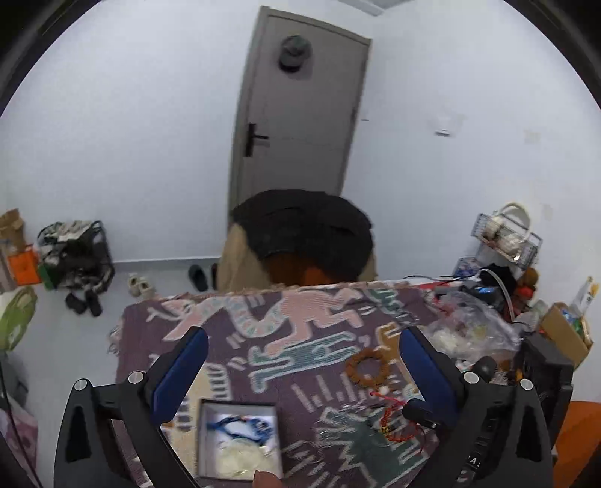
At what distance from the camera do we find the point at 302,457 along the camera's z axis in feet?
0.799

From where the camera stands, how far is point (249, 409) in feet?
0.883

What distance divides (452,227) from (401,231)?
353 millimetres

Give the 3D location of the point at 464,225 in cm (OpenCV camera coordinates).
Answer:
(73.0, -16.2, 85.0)

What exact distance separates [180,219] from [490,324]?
1791 mm

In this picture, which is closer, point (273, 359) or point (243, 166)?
point (273, 359)

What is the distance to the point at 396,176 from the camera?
123.6cm

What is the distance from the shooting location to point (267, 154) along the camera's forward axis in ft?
4.829

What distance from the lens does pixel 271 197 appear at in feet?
2.376

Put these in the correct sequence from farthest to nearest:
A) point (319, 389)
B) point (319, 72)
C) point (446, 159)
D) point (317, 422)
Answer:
point (319, 72)
point (446, 159)
point (319, 389)
point (317, 422)

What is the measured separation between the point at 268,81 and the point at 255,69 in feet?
0.414

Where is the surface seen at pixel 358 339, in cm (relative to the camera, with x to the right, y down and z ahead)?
(12.0, 16.7, 46.7)

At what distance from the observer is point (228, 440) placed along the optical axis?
9.63 inches

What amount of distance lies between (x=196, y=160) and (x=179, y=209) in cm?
37.1

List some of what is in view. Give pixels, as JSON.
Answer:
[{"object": "brown bead bracelet", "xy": [367, 369]}]

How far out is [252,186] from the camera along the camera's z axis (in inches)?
61.59

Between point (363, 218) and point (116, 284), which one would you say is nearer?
point (363, 218)

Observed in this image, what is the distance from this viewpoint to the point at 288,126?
1403mm
